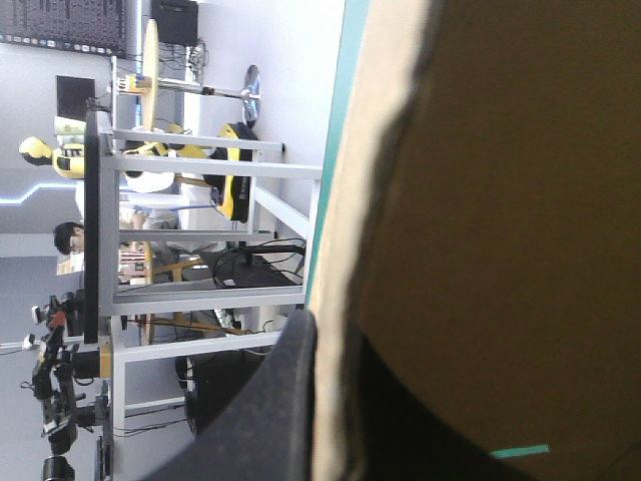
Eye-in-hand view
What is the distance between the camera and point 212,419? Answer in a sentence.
The z-distance from the camera to point 212,419 is 7.8 ft.

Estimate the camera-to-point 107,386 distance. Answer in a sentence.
Relative to the camera, point 107,386 sits at a depth of 7.5 ft.

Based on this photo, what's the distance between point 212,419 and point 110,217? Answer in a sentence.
The estimated distance from point 110,217 to point 212,419 is 3.6 ft.

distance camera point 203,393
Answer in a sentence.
Point 203,393 appears at a camera distance of 7.8 ft.

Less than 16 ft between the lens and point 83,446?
yep

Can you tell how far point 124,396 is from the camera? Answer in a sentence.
From where the picture was taken, point 124,396 is about 6.8 ft away.

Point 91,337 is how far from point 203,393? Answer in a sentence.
Taking depth into account, point 203,393 and point 91,337 are 2.1 ft apart.

